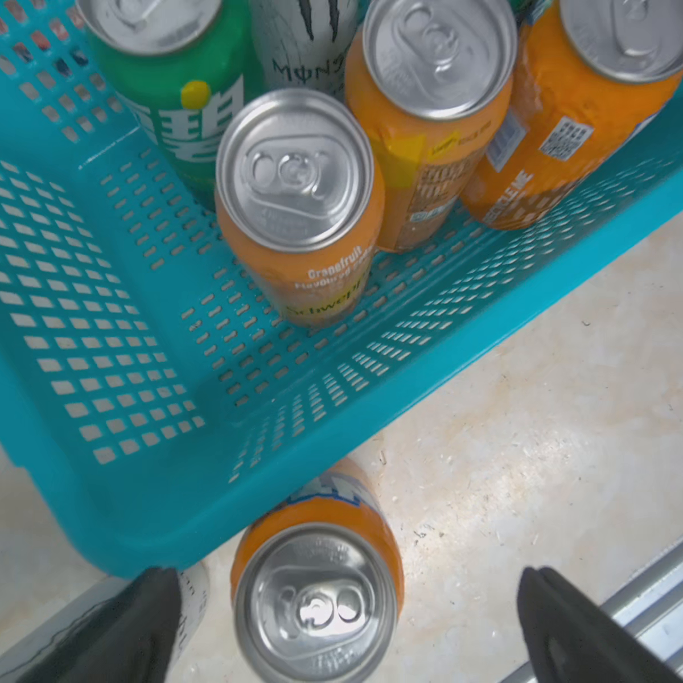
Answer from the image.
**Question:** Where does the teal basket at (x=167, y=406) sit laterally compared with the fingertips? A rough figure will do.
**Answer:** 9 cm to the left

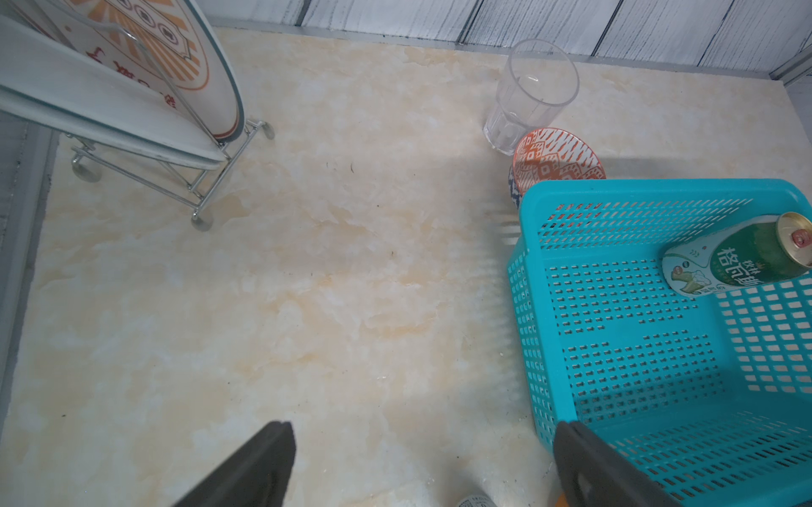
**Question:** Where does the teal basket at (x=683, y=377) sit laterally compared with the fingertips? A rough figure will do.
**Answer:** 32 cm to the right

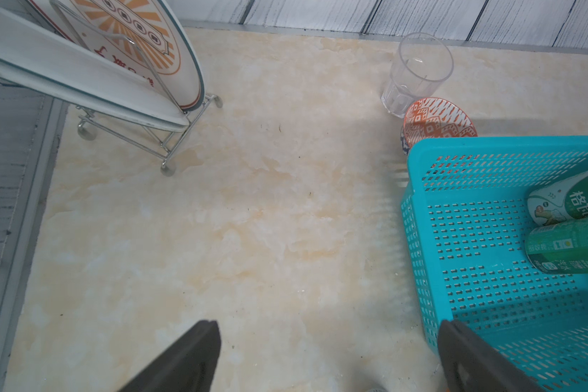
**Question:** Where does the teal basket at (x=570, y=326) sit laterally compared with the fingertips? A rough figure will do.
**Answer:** 35 cm to the right

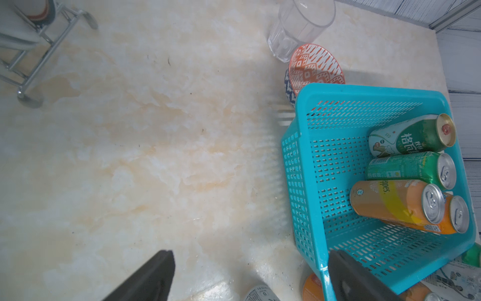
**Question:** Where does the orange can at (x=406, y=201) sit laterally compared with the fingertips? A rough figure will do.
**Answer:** 23 cm to the right

